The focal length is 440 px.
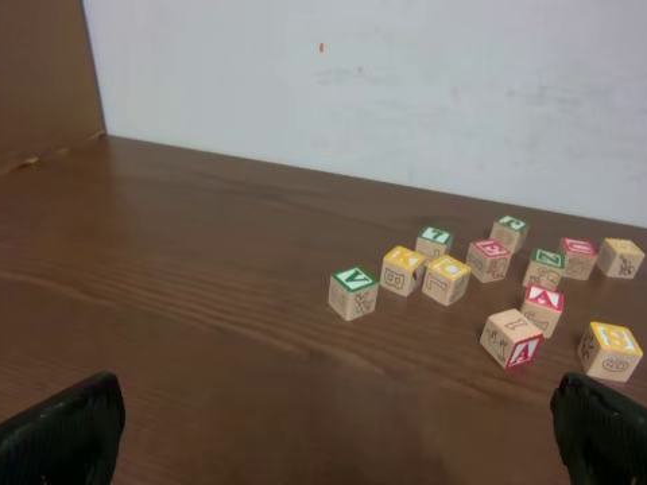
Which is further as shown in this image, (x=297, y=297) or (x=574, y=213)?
(x=574, y=213)

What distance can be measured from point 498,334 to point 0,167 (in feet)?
1.991

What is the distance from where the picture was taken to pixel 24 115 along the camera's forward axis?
575 mm

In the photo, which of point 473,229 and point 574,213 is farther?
point 574,213

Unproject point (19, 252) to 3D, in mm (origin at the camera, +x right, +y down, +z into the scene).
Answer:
(-288, 10, 419)

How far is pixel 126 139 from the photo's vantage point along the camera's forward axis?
701 millimetres

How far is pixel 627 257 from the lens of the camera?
0.432 meters

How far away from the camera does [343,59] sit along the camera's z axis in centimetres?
56.3

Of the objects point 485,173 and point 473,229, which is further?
point 485,173

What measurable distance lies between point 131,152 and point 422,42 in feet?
1.444

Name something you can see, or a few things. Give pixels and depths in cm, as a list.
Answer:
- cube (542, 299): 35.4 cm
- white wall (441, 81): 54.2 cm

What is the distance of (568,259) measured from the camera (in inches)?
17.03

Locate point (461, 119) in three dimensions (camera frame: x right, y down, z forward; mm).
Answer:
(177, -158, 556)

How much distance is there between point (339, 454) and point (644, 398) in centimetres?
23.2

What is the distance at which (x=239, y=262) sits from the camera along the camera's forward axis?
0.430 m

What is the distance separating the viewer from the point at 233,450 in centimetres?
26.0

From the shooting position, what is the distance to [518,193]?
58.0cm

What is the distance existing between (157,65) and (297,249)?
38.8 centimetres
